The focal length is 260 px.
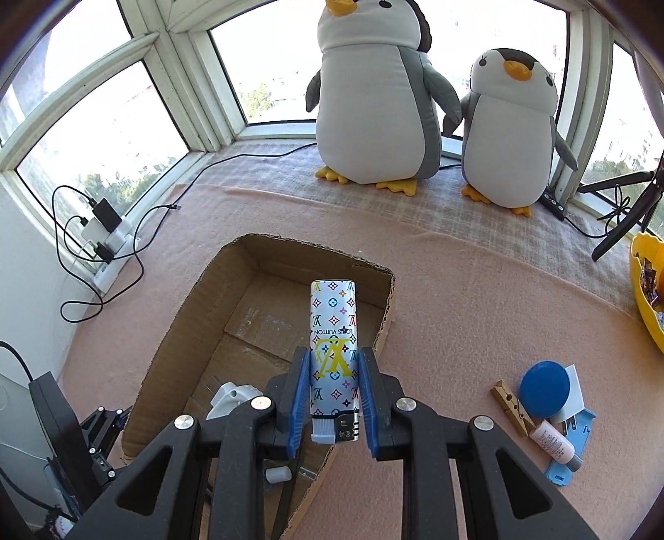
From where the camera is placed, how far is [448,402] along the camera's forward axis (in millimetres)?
184

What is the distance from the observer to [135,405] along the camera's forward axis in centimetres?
16.4

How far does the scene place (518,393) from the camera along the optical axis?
0.549 feet

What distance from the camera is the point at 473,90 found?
194mm

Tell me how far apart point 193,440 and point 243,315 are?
8.08 inches

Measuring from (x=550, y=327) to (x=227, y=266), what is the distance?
338 mm

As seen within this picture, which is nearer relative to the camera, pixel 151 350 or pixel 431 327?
pixel 431 327

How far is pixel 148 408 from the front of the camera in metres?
0.18

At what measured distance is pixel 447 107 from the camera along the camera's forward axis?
8.68 inches

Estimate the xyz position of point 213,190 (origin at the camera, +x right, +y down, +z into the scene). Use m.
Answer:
(-0.222, -0.183, 0.415)

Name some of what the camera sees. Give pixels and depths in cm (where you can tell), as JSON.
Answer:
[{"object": "yellow bowl", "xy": [646, 291]}, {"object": "white lighter", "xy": [333, 345], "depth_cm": 11.5}, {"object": "blue lid", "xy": [543, 389], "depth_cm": 14.6}, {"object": "open cardboard box", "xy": [195, 298], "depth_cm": 21.7}, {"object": "wooden clothespin", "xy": [513, 407], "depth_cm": 15.7}, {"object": "pink tube", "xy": [556, 446]}]

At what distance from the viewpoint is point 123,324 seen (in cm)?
29.9

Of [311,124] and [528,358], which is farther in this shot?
[311,124]

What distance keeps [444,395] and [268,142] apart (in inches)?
21.41

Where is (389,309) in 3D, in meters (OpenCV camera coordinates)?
(0.038, 0.014, 0.169)

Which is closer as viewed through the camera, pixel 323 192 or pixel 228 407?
pixel 228 407

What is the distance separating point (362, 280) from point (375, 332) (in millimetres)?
49

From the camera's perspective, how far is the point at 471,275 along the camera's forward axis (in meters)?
0.24
